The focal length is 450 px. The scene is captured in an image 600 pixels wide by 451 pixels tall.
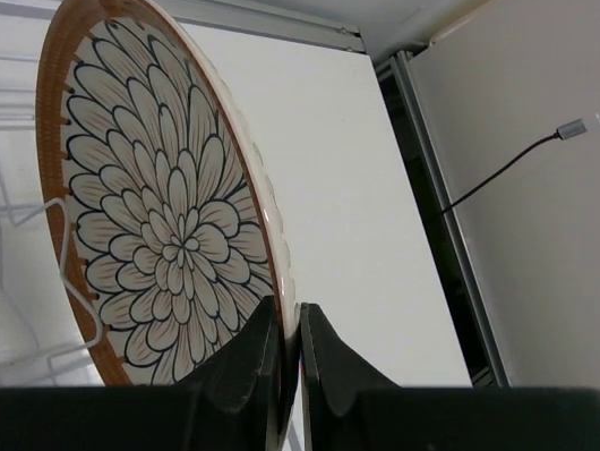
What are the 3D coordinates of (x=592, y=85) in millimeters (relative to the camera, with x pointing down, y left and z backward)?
(-200, -420, -647)

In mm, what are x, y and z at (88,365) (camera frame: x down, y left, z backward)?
(97, 147, -301)

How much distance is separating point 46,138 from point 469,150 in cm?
72.0

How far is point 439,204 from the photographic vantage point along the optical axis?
832mm

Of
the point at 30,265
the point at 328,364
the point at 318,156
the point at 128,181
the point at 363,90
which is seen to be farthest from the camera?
the point at 363,90

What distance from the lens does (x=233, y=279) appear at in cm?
18.6

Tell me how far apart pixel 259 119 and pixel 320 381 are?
1.371ft

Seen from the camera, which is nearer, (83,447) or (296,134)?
(83,447)

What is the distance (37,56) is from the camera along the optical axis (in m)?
0.34

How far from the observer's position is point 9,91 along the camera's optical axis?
318mm

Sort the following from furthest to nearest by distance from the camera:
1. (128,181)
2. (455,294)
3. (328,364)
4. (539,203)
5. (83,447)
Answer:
(455,294), (539,203), (128,181), (328,364), (83,447)

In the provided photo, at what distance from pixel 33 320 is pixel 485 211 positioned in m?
0.71

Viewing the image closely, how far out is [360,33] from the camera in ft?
2.20

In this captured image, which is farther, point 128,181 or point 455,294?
point 455,294

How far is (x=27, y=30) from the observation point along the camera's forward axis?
1.118ft

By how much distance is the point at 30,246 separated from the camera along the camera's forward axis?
0.30 meters

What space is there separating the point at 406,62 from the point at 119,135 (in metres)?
0.75

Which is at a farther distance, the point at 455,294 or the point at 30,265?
the point at 455,294

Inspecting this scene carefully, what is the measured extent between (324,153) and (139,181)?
34.2cm

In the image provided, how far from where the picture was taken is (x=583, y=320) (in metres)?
0.69

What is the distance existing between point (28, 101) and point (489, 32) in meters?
0.69

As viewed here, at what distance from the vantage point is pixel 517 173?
0.74m

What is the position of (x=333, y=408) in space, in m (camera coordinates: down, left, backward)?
(0.025, -0.005, -0.060)
